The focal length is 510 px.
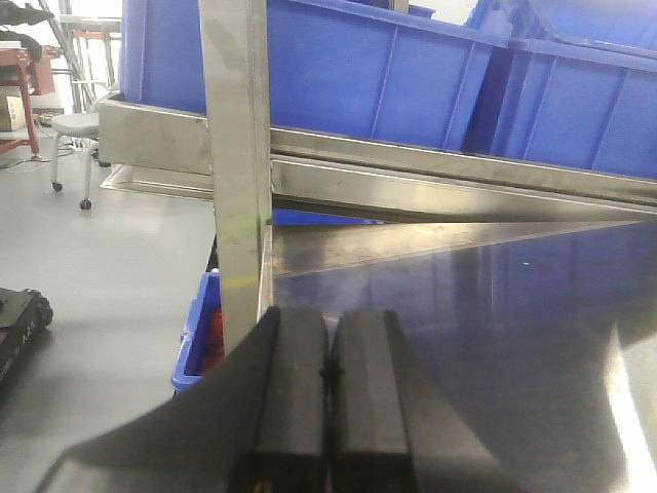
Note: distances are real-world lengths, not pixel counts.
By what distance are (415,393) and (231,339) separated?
579 millimetres

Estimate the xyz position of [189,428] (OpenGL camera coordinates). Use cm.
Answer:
(-1.7, -2.7, -6.9)

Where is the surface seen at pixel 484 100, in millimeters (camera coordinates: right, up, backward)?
(236, 174, -716)

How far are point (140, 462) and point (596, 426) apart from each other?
0.314 m

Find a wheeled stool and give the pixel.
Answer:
(76, 121)

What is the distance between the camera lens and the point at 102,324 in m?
1.702

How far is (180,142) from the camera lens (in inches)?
23.08

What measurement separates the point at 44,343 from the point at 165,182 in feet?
4.118

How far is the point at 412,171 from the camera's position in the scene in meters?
0.624

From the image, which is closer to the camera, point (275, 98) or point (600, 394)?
point (600, 394)

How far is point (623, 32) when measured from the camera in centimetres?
77.7

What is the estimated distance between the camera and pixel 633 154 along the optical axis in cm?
68.5

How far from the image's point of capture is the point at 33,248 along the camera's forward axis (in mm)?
2209

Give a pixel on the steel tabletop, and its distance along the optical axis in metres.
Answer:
[493, 340], 0.367 metres

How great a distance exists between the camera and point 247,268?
1.997ft

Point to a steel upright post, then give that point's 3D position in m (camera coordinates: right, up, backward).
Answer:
(238, 154), at (-0.085, 0.077, -0.561)

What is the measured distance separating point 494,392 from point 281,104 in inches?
17.19

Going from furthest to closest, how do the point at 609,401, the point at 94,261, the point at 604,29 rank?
the point at 94,261
the point at 604,29
the point at 609,401

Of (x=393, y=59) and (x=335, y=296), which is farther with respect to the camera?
(x=393, y=59)

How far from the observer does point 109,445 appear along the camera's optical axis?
6.3 centimetres
